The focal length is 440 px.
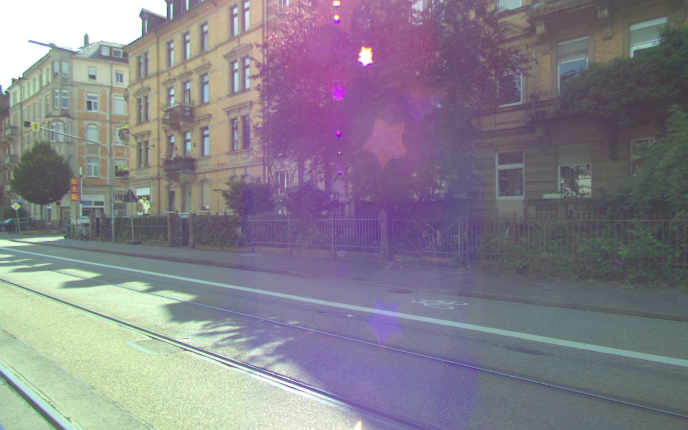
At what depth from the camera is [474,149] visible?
472 inches

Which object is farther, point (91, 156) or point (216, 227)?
point (91, 156)

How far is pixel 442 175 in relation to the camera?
1166cm

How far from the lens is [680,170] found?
1004cm

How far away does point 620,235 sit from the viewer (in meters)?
10.5

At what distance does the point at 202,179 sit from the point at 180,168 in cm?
173

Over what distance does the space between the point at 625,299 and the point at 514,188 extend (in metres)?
10.1

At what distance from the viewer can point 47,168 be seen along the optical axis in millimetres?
43231

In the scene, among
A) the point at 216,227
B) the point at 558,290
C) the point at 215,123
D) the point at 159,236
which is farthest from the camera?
the point at 215,123

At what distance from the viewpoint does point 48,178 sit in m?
43.2

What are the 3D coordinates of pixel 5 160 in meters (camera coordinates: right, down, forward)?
(-47.32, -7.44, 59.95)

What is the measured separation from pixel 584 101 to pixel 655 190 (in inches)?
159

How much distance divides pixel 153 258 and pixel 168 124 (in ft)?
58.0

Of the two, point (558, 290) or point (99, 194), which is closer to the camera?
point (558, 290)

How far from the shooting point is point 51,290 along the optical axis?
8.87 m

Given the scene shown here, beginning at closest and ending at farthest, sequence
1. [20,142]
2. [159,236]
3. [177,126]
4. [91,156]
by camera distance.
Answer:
1. [159,236]
2. [177,126]
3. [91,156]
4. [20,142]

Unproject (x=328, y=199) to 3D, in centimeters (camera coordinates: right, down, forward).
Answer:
(-56, -55, 1531)

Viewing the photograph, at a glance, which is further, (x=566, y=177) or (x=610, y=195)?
(x=566, y=177)

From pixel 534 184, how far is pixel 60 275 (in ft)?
49.9

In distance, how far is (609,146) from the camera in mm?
14418

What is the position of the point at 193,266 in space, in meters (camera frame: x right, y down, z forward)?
(-4.73, 1.58, 13.63)

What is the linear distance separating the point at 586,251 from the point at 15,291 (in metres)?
12.5

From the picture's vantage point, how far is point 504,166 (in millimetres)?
16742
